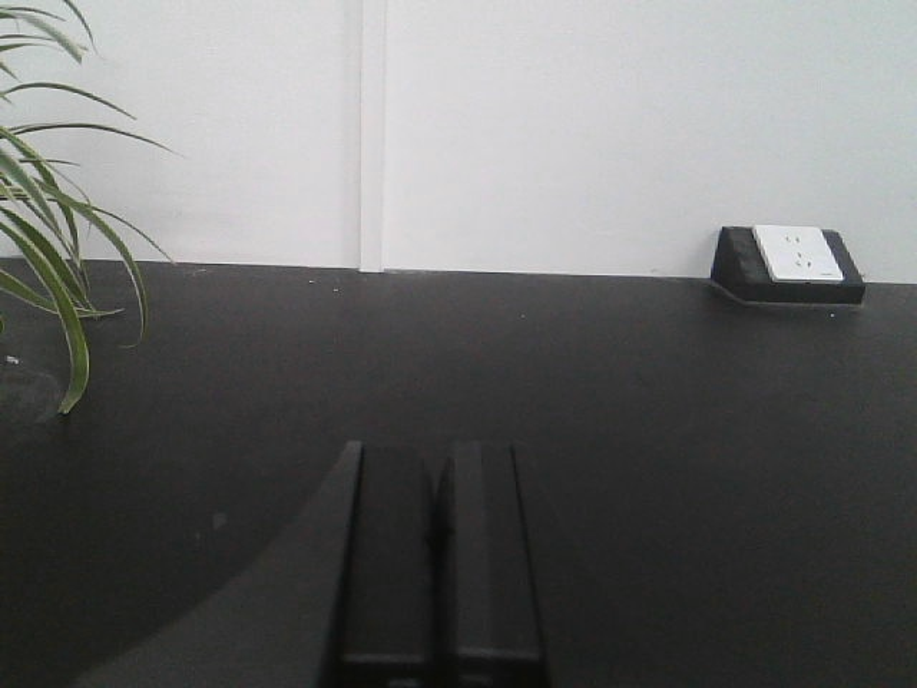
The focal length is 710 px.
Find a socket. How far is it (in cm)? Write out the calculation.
Pixel: (793, 260)
Endpoints: (761, 254), (833, 254)
Apparent span = 833 − 761 = 72 px
Actual span ≈ 8.9 cm
Distance from the camera = focal length × actual span ÷ apparent span = 710 × 8.9 ÷ 72 = 87.8 cm
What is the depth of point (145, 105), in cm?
77.9
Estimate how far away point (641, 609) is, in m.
0.355
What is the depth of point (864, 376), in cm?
63.2
